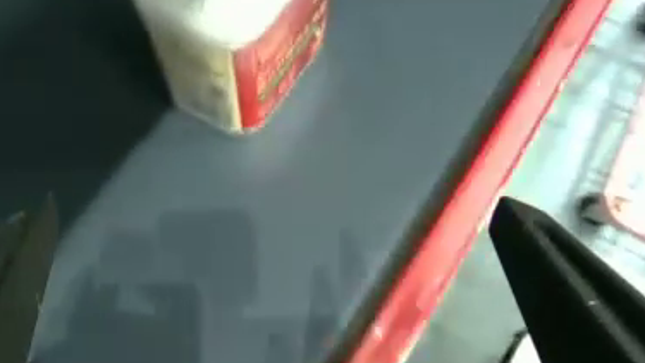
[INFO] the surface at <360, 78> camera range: 29 cm
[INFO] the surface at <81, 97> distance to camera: 30 cm
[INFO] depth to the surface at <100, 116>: 29 cm
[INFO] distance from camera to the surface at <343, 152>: 28 cm
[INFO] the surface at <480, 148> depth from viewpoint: 28 cm
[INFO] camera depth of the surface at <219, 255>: 26 cm
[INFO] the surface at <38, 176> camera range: 28 cm
